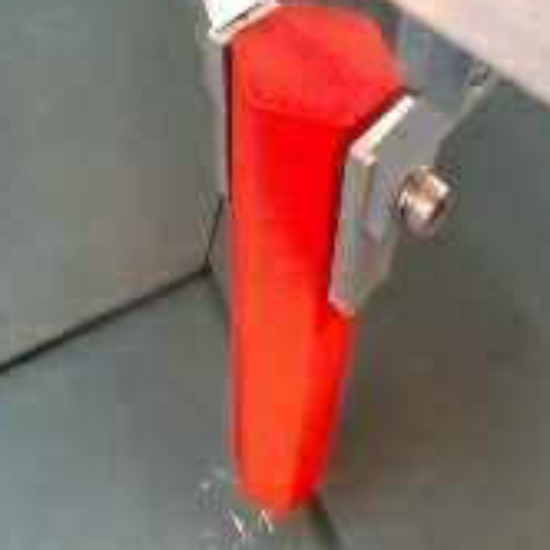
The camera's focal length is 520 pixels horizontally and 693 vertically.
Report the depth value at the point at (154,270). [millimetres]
The camera is 337 millimetres from the point at (154,270).

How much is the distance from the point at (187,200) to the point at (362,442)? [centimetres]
Around 16.7 centimetres, point to point.

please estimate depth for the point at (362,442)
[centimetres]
Roughly 25.3 centimetres.

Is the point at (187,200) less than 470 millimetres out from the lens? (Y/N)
Y.

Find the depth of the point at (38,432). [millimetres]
Roughly 289 millimetres from the viewpoint.

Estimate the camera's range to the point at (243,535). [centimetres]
Close to 26.2 centimetres.

